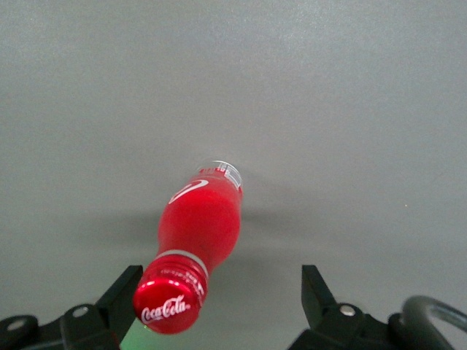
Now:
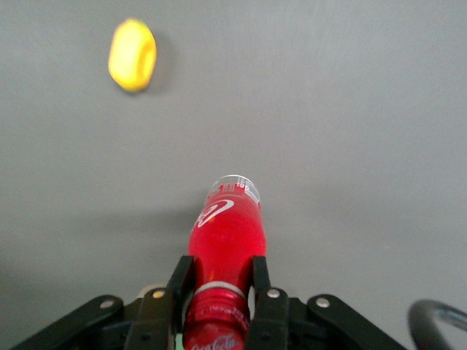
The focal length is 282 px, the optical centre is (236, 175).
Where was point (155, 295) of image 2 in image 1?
on the gripper
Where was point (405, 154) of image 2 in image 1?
[439, 53]
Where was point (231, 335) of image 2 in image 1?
moved
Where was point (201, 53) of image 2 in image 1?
out of view
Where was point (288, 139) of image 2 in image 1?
[252, 26]
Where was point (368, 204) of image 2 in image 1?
[378, 135]
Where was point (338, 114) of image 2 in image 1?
out of view
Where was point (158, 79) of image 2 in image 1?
out of view
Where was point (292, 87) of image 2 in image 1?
out of view
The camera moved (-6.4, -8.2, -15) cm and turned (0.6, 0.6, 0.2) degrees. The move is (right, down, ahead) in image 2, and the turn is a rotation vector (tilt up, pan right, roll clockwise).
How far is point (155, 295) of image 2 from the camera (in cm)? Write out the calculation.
Match in image 1: it moves with the camera, so can't triangulate
Depth by eye ~ 10.6 cm
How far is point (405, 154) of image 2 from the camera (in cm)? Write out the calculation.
Match in image 1: (439, 53)
Lens distortion: small
With the camera's turn undone = (439, 53) rotated by (-0.6, -0.6, -0.2) degrees = (433, 57)
Disparity in y = 57 - 154 = -97 px
Pixels from centre = 57 - 175 = -118 px
Depth = (focal length * move down - pixels from centre * move ahead) / disparity = (282 * (-8.2) - (-118) * (-15)) / (-97) = (-2312.4 - 1770) / (-97) = -4082.4 / (-97) = 42.1 cm
